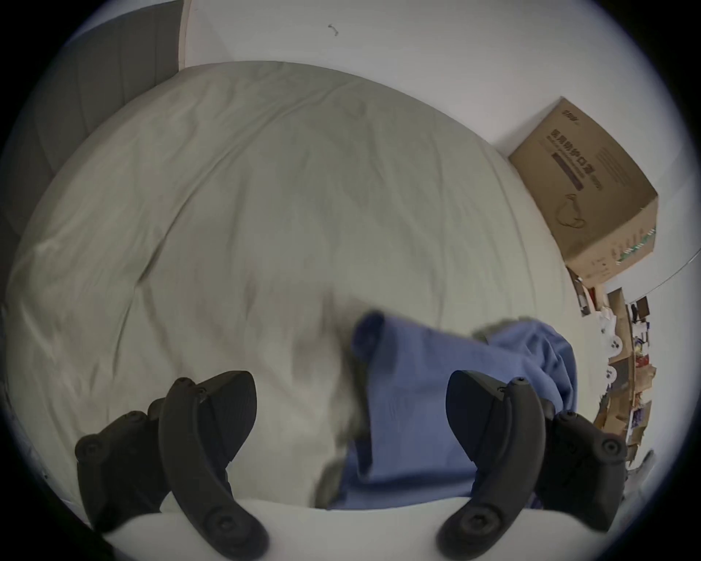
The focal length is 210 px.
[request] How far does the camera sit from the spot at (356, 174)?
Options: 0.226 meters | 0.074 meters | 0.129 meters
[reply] 0.226 meters
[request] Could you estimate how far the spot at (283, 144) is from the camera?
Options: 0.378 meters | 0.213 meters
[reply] 0.213 meters
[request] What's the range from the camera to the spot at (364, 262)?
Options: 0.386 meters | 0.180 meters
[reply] 0.180 meters
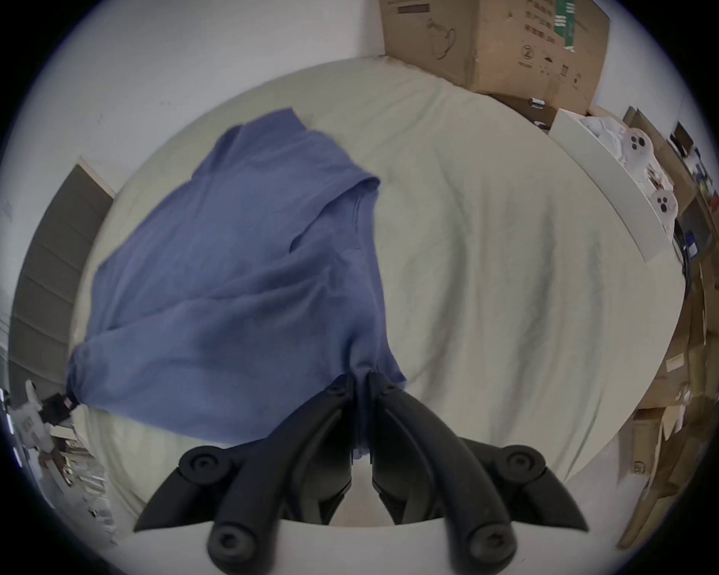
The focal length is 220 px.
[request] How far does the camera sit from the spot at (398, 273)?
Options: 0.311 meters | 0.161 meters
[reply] 0.161 meters
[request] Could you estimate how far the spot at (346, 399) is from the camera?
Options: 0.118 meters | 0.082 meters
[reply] 0.082 meters
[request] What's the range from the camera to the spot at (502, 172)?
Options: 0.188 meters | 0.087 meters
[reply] 0.188 meters
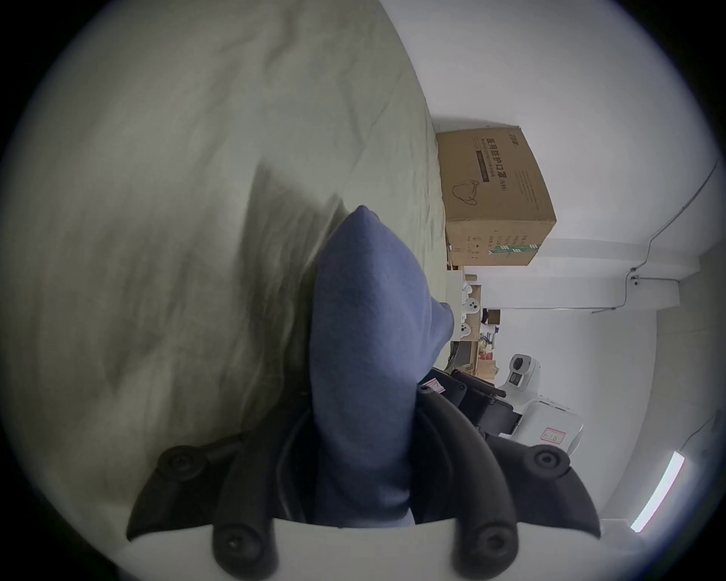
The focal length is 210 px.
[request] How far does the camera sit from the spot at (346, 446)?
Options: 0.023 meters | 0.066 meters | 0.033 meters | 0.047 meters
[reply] 0.066 meters
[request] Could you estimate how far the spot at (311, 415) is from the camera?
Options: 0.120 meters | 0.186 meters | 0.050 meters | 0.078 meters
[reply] 0.078 meters
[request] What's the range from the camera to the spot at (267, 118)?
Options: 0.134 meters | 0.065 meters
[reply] 0.065 meters
